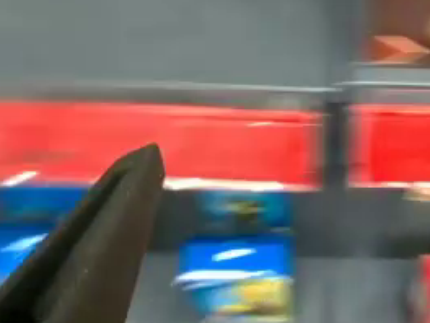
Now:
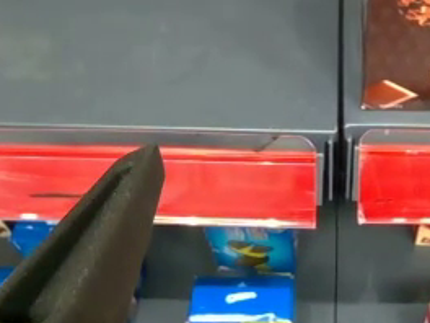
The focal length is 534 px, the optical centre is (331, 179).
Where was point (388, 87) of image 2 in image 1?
[393, 39]
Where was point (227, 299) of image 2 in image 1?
[221, 256]
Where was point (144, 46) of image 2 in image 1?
out of view
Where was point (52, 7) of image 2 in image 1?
out of view
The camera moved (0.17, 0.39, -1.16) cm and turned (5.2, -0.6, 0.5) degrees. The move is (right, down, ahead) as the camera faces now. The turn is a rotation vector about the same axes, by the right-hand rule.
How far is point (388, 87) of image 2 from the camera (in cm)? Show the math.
Same point in image 1: (393, 39)
Lens distortion: small
Without the rotation = (393, 39) rotated by (-5.2, 0.6, -0.5) degrees = (396, 89)
Shift in x = 396 - 388 = 8 px, too small to triangulate
Depth ~ 24.3 cm
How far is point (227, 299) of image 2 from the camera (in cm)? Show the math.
Same point in image 1: (221, 256)
Lens distortion: small
Without the rotation = (221, 256) rotated by (-5.2, 0.6, -0.5) degrees = (226, 307)
Shift in y = 307 - 299 = 8 px, too small to triangulate
Depth ~ 50.3 cm
